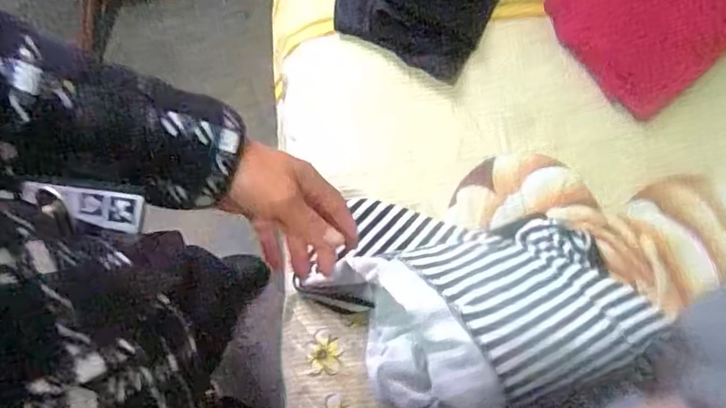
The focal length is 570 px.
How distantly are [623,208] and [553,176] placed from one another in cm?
8.4

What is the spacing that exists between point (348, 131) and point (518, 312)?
27.8 centimetres

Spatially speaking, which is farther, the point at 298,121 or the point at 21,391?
the point at 298,121

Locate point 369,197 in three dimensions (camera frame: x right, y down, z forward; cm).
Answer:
(0.7, -0.7, 61.7)

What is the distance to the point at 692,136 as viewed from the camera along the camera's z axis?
2.136 feet

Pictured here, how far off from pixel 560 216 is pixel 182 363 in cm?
41.5

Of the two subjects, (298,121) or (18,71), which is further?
(298,121)

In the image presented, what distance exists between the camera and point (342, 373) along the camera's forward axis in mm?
570

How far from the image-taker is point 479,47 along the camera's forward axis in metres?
0.674

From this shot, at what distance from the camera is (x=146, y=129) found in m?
0.345

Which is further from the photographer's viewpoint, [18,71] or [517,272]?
[517,272]

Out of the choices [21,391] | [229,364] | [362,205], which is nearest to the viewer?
[21,391]

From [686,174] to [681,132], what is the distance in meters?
0.051

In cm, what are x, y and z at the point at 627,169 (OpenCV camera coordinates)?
(29.6, -3.8, 63.6)

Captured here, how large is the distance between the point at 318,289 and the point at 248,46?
3.348 feet

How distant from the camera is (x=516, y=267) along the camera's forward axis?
0.543 m

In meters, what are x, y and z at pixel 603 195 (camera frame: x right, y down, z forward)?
(0.266, -0.009, 0.628)

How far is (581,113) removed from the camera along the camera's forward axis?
25.81 inches

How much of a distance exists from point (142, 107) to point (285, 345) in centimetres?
33.6

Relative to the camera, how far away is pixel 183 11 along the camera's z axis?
1404 mm

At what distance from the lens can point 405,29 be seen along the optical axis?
2.165 ft

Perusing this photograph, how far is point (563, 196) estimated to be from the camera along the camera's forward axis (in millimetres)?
629

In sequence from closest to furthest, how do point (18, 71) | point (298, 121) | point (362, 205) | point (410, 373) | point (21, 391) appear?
point (21, 391) < point (18, 71) < point (410, 373) < point (362, 205) < point (298, 121)
